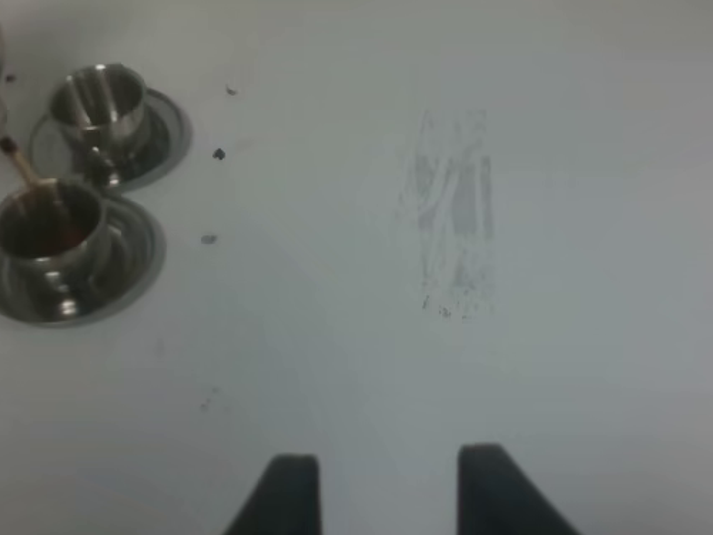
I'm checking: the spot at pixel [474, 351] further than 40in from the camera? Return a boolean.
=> False
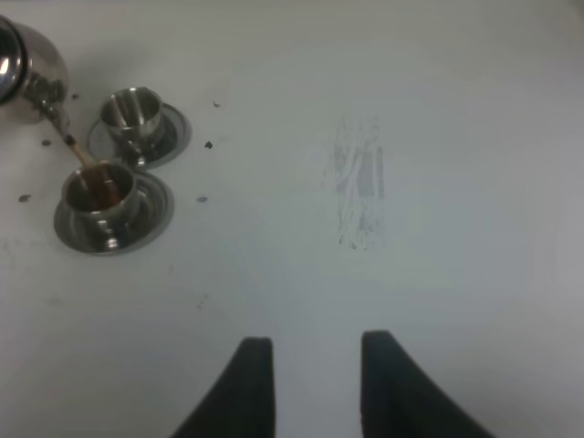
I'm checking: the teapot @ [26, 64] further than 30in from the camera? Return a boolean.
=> False
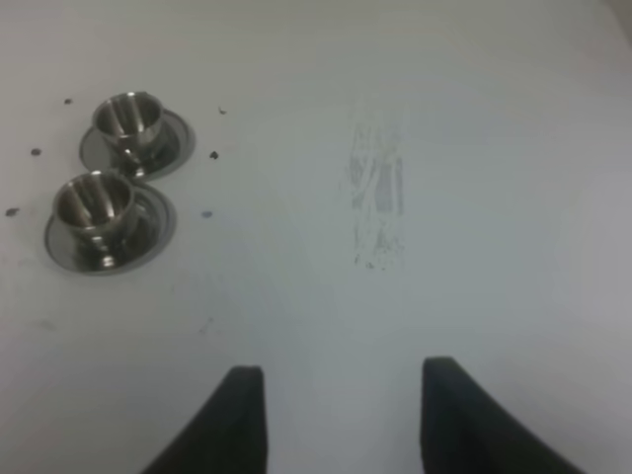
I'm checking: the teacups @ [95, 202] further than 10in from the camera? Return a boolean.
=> True
